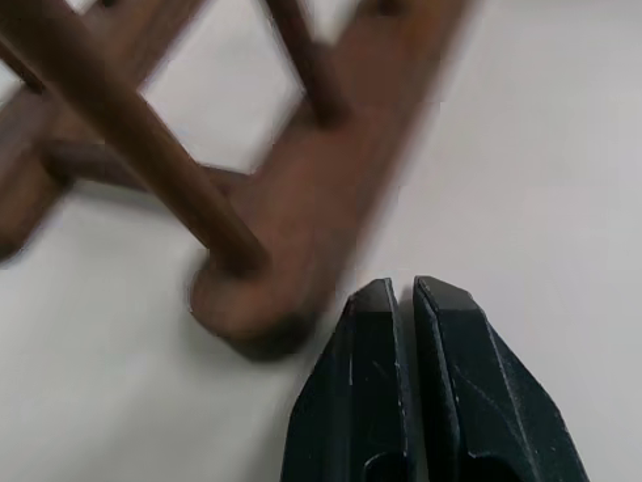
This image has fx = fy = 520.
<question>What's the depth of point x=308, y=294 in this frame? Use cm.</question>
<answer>9.5 centimetres</answer>
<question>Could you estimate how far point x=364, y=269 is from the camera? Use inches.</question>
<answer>4.2 inches</answer>
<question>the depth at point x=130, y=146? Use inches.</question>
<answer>2.8 inches</answer>
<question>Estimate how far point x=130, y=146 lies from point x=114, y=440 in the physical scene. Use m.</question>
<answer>0.062 metres</answer>
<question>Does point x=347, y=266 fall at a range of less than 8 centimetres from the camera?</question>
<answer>no</answer>
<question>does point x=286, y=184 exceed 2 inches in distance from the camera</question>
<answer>yes</answer>
